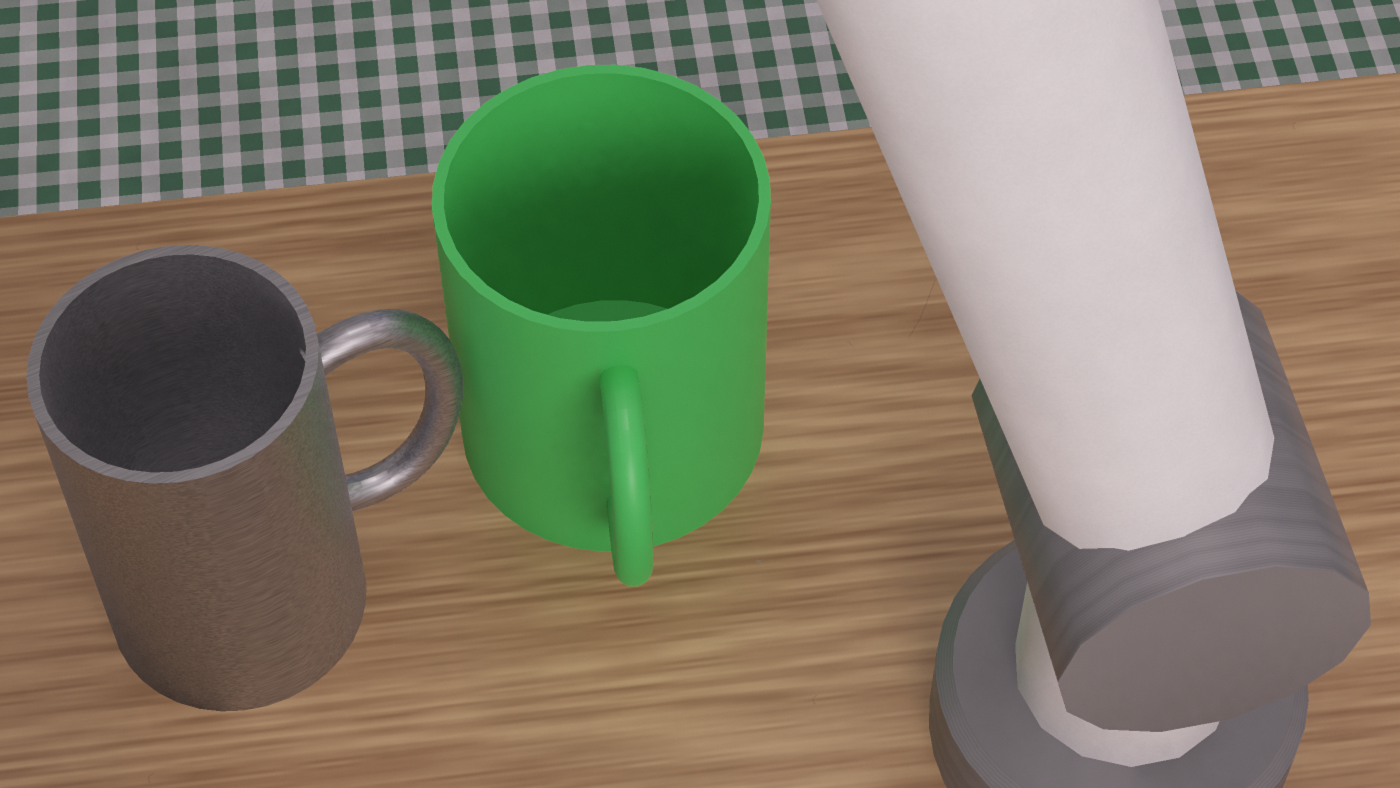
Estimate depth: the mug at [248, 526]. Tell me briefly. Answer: 665 mm from the camera.
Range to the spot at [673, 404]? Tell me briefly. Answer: About 709 mm from the camera.
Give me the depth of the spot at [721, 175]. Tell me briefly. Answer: That's 734 mm.
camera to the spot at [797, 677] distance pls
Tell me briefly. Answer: 740 mm, roughly.
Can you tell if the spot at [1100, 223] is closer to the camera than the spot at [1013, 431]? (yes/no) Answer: yes
